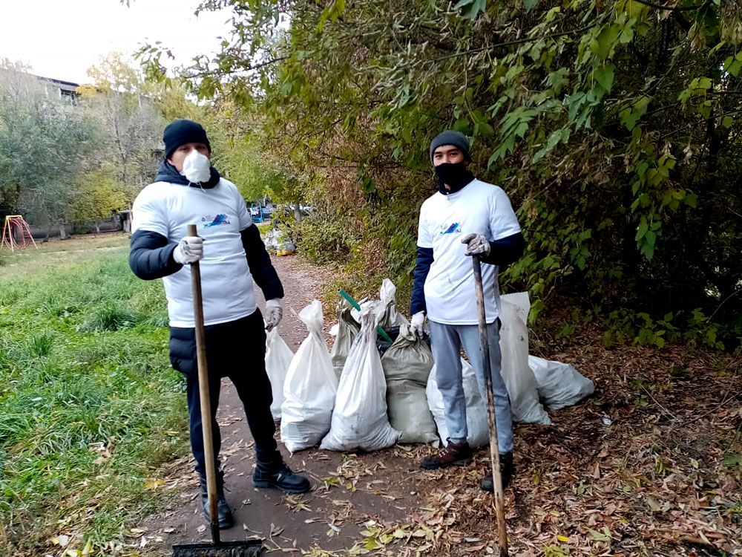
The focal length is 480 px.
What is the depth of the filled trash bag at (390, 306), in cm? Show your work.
Opposite edges: (383, 279), (399, 326)
True size ≈ 37.4 cm
Size in the image = sqrt((399 - 383)^2 + (326 - 279)^2) = 50 px
Distance = focal length * true size / size in the image = 480 * 37.4 / 50 = 359.0 cm
